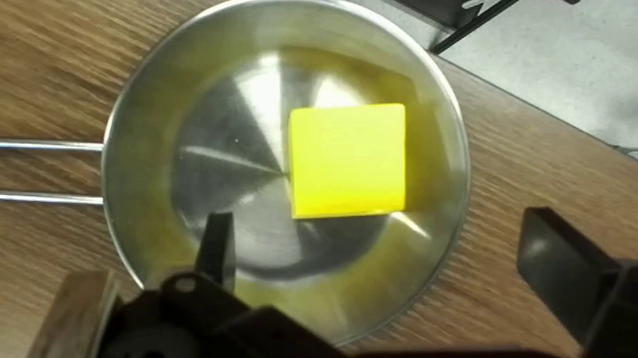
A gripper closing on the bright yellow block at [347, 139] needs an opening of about forty-two millimetres.
